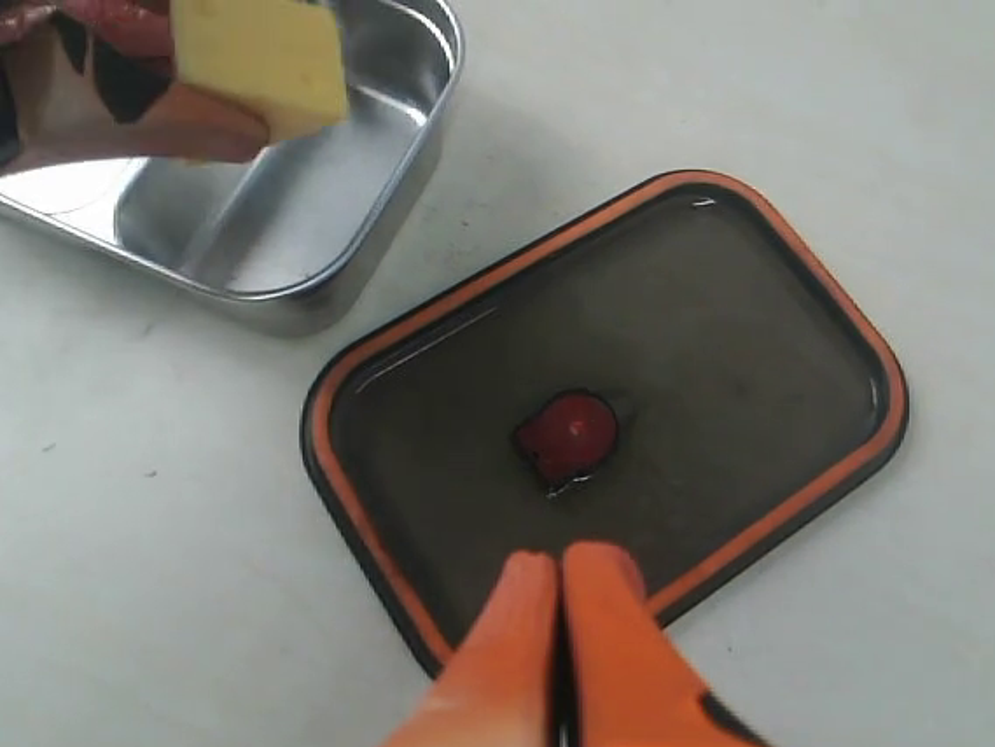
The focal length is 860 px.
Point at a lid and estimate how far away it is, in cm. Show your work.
Position in the image: (658, 383)
Opposite edges: (363, 565), (844, 294)
Size in the image = sqrt((844 - 363)**2 + (565 - 294)**2) = 552 px
Actual size ~ 22.3 cm
Distance from the camera = focal length * actual size / size in the image = 860 * 22.3 / 552 = 34.7 cm
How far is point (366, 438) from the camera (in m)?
0.338
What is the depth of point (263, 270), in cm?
36.1
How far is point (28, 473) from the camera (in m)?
0.325
